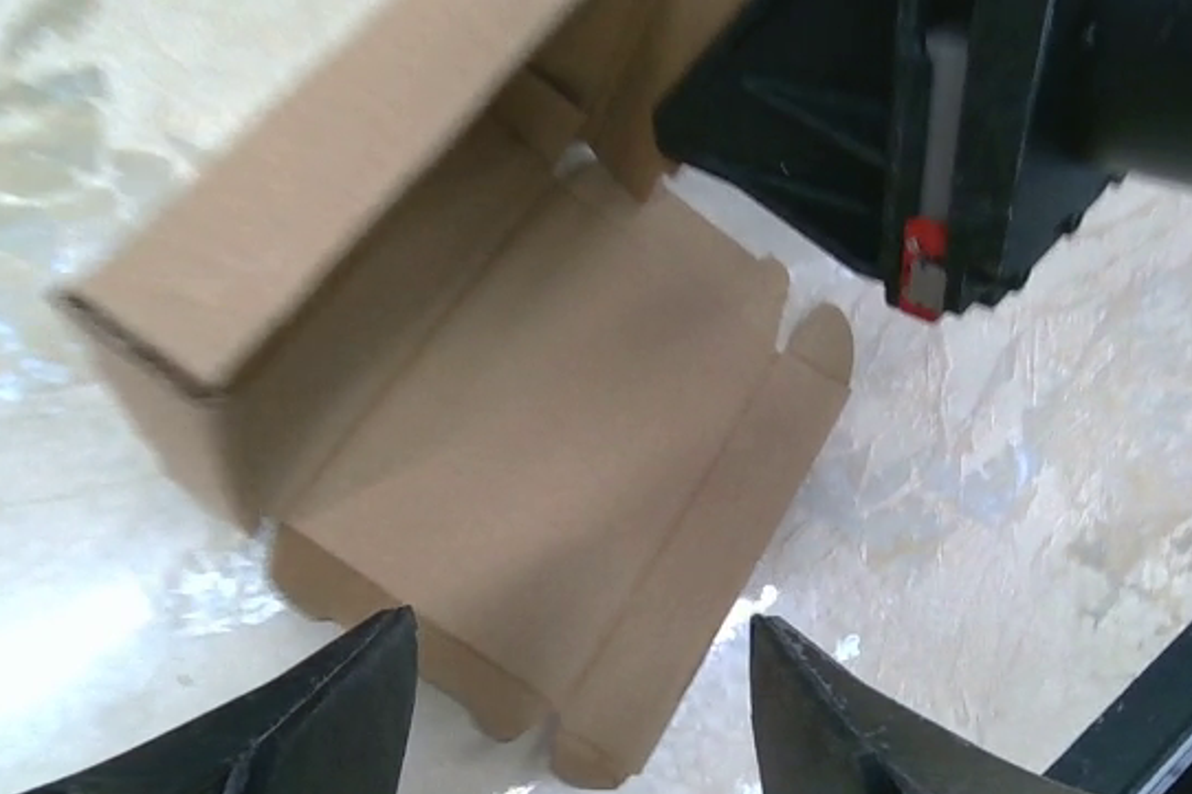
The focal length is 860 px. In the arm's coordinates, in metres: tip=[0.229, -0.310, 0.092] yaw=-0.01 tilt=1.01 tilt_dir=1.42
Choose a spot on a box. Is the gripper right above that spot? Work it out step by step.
Box: at (429, 335)
Going straight down, the gripper lands at: (522, 629)
Offset right in the image ≈ -0.027 m
Offset up in the image ≈ 0.077 m
Image right, in the arm's axes = (cos(yaw), sin(yaw)) = (cos(-0.01), sin(-0.01)) = (1.000, -0.010)
Image up, in the arm's axes = (-sin(yaw), cos(yaw)) = (0.010, 1.000)
Move = offset right × image right + offset up × image up = -0.027 × (1.000, -0.010) + 0.077 × (0.010, 1.000) = (-0.026, 0.077) m
Goal = tip + move = (0.229, -0.310) + (-0.026, 0.077) = (0.203, -0.233) m
Distance to move = √((-0.026)² + 0.077²) = 0.081 m
Lined up (within 0.02 m)? 0.081 ≥ 0.02, so no
